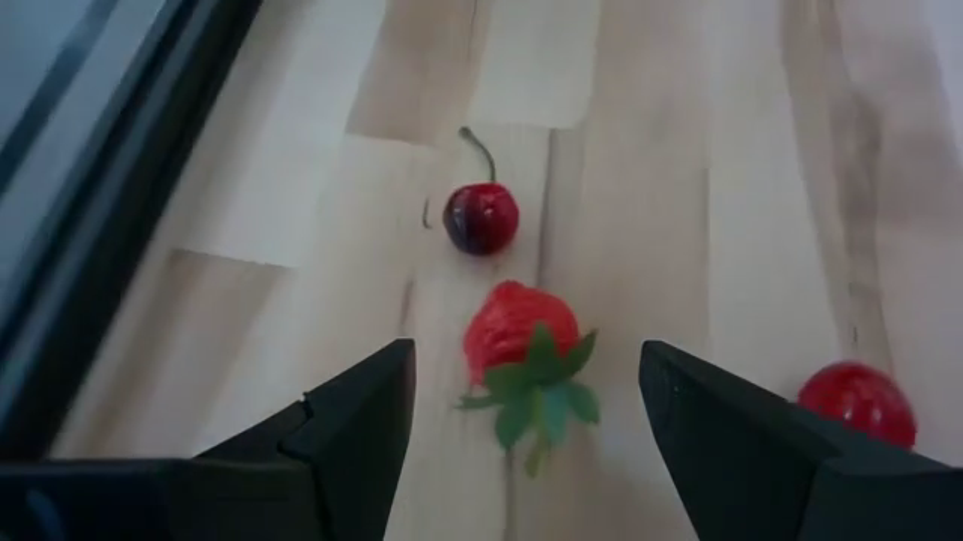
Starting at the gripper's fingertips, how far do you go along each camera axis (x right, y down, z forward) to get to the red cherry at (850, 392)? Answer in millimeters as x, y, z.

83, 11, 14

